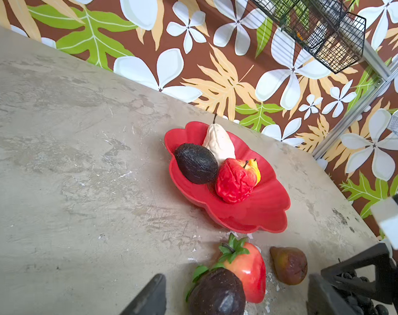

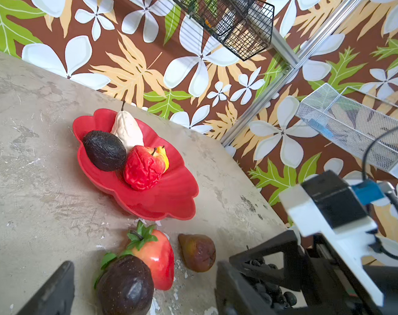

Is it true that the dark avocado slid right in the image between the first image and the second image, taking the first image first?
no

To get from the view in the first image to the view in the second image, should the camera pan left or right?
right

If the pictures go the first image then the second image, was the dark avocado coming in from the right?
yes

